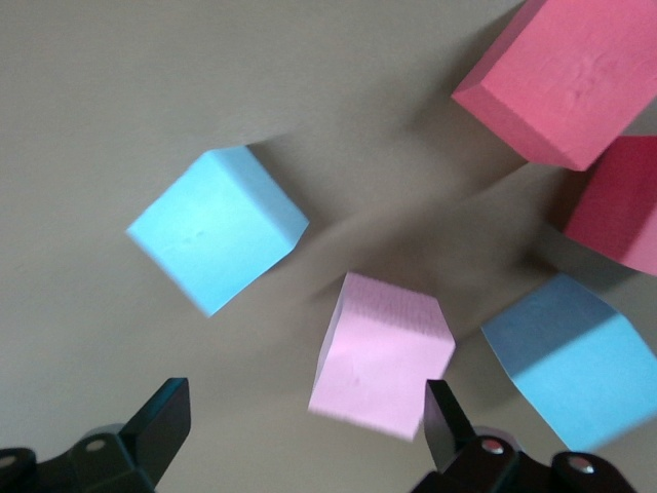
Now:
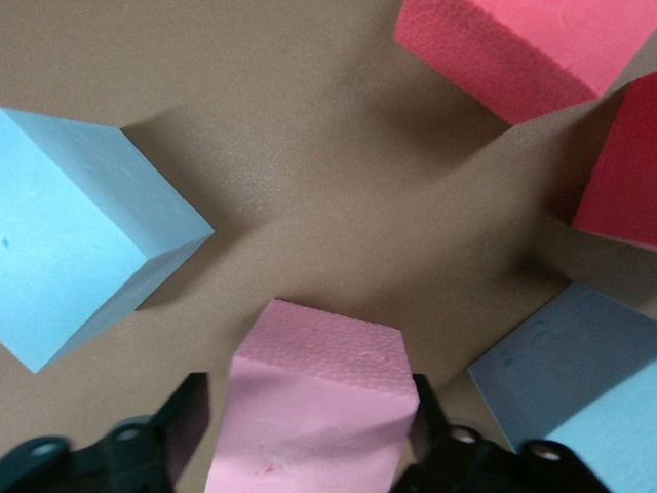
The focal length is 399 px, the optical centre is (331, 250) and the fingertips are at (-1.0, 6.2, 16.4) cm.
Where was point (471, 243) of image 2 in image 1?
[491, 242]
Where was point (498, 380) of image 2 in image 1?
[502, 336]
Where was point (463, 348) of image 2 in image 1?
[478, 313]
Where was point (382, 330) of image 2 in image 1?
[424, 297]
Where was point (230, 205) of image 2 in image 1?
[322, 205]
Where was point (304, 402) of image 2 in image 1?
[382, 343]
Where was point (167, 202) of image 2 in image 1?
[284, 203]
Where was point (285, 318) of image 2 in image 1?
[361, 286]
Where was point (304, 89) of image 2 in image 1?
[381, 127]
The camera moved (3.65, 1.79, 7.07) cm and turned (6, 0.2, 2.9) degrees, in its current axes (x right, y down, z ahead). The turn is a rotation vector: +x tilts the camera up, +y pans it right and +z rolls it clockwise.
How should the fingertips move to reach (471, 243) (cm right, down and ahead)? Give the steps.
In image 1: (491, 242)
Lens distortion: small
With the camera's turn undone = (491, 242) rotated by (-6, -0.2, -2.9) degrees = (490, 276)
Shift in y = 276 − 243 = 33 px
Pixels from centre = 276 − 250 = 26 px
Depth = (focal length × move down − pixels from centre × move ahead) / shift = (399 × 1.79 − 26 × 7.07) / 33 = (714.21 − 183.82) / 33 = 530.39 / 33 = 16.1 cm
Right of the camera = (x − centre x) × depth / focal length = (471 − 331) × 16.1 / 399 = 5.6 cm
Down from the camera = (y − centre y) × depth / focal length = (243 − 250) × 16.1 / 399 = -0.3 cm
Offset = (right, down, depth) − fingertips = (5.6, -0.3, 16.1) − (-1.0, 6.2, 16.4) = (6.6, -6.5, -0.3) cm
Would closing now pinch that exact spot? no
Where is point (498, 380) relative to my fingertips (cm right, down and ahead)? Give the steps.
In image 1: (502, 336)
Lens distortion: small
With the camera's turn undone = (502, 336) rotated by (-6, -0.2, -2.9) degrees = (510, 372)
Shift in x = 510 − 498 = 12 px
Pixels from centre = 510 − 331 = 179 px
Depth = (focal length × move right − pixels from centre × move ahead) / shift = (399 × 3.65 − 179 × 7.07) / 12 = (1456.35 − 1265.53) / 12 = 190.82 / 12 = 15.9 cm
Right of the camera = (x − centre x) × depth / focal length = (498 − 331) × 15.9 / 399 = 6.7 cm
Down from the camera = (y − centre y) × depth / focal length = (380 − 250) × 15.9 / 399 = 5.2 cm
Offset = (right, down, depth) − fingertips = (6.7, 5.2, 15.9) − (-1.0, 6.2, 16.4) = (7.7, -1.0, -0.5) cm
Would closing now pinch that exact spot? no
